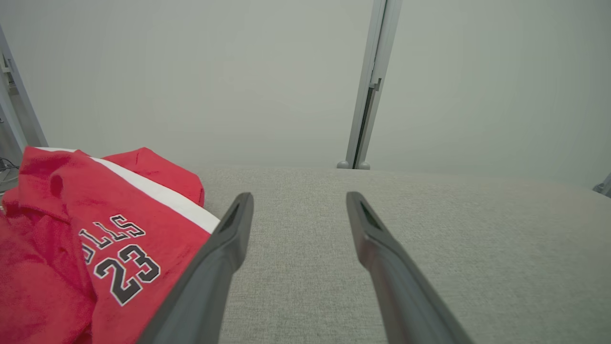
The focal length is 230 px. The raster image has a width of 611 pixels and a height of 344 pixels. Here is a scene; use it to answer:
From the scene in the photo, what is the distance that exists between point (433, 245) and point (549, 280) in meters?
0.121

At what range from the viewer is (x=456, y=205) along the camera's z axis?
361mm

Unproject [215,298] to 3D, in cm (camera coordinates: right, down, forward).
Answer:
(-2.6, 3.4, 6.7)

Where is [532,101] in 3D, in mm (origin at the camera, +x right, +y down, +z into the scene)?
(716, -254, 717)

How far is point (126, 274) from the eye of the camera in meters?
0.153

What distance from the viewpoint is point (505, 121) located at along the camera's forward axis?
74.8 centimetres

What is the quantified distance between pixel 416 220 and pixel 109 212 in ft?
1.078

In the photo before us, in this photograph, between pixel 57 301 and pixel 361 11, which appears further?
pixel 361 11

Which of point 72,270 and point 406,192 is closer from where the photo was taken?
point 72,270

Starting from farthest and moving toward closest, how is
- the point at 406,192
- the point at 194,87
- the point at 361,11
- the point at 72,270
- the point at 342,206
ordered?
1. the point at 194,87
2. the point at 361,11
3. the point at 406,192
4. the point at 342,206
5. the point at 72,270

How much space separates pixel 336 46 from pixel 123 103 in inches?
24.61

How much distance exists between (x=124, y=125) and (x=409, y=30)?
858mm

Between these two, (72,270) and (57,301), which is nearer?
(57,301)

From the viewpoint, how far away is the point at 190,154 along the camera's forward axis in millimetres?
753

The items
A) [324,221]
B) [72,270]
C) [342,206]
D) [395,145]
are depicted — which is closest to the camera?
[72,270]

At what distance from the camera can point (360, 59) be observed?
0.643 m

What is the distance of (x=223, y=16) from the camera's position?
0.575m

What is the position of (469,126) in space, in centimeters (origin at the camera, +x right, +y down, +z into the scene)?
(53.0, -17.9, 75.3)

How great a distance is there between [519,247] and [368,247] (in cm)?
32.3

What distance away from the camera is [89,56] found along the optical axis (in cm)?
59.4

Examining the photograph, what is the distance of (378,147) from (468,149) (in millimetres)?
313

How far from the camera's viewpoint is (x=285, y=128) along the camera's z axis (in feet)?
2.391

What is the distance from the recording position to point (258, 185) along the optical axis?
0.369 metres
